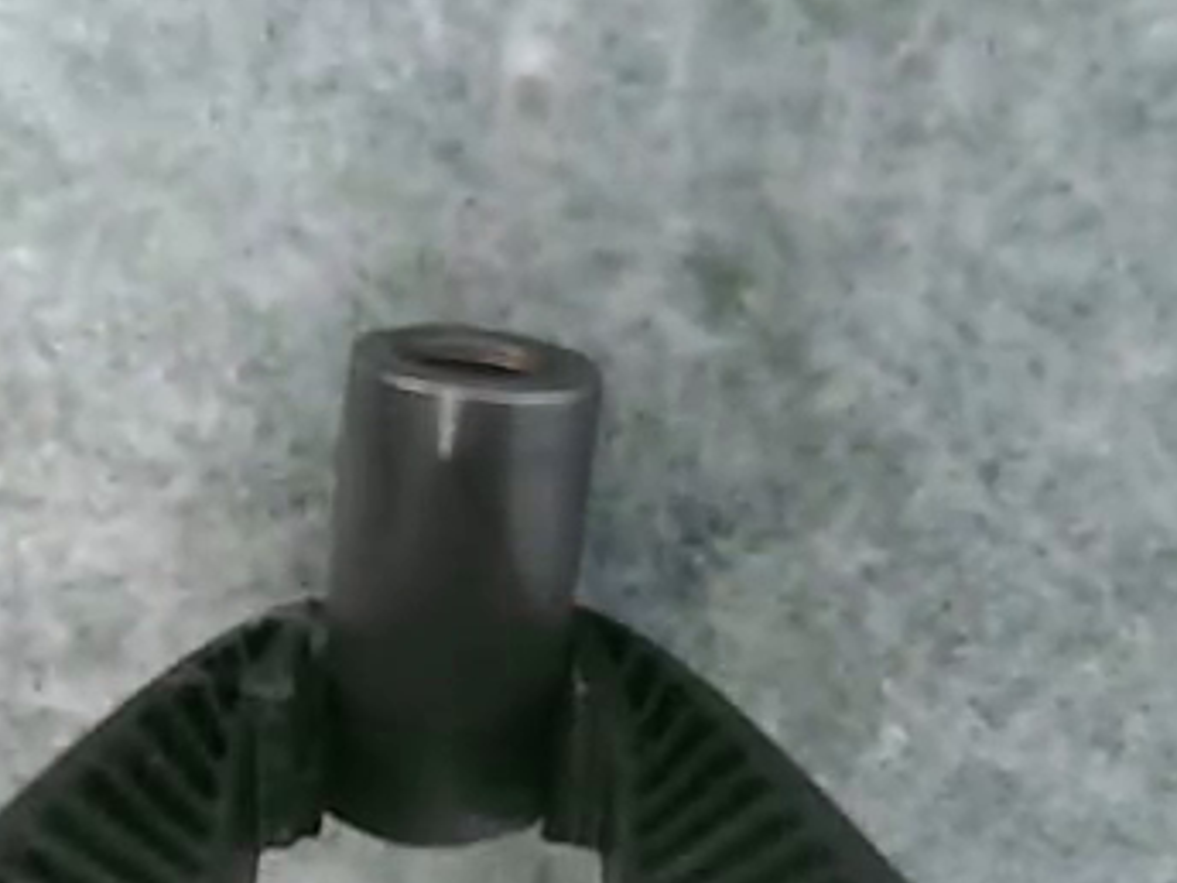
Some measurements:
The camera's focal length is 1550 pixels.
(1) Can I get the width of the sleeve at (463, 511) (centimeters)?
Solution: 2
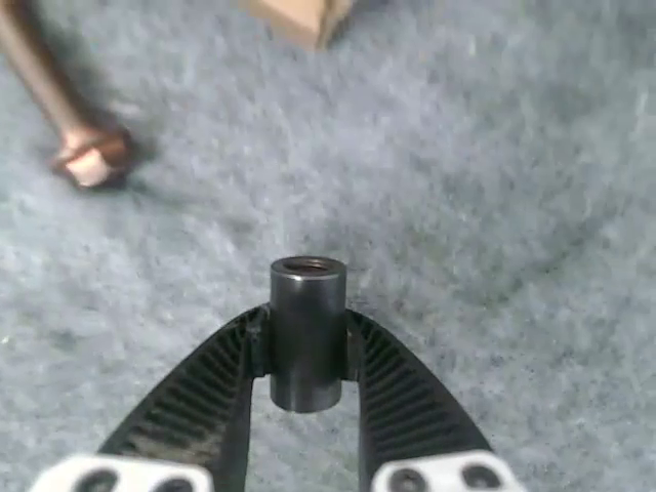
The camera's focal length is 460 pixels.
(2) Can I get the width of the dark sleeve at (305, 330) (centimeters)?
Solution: 2
